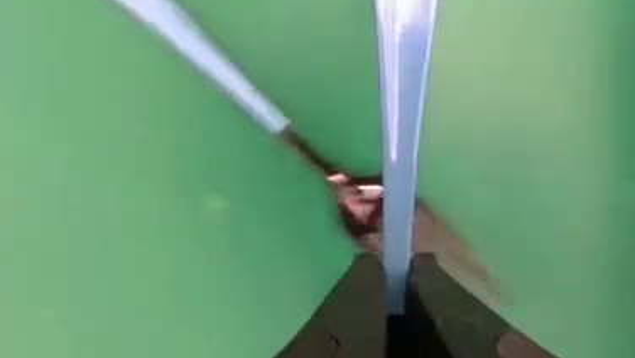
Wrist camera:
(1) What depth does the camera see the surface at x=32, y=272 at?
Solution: 16.3 centimeters.
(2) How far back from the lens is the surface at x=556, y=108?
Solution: 14.7 centimeters.
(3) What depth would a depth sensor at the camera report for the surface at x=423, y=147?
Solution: 15.1 centimeters.
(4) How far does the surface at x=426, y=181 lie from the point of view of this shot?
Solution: 15.3 centimeters.
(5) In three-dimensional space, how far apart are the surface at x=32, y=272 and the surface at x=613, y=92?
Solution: 17.3 centimeters.
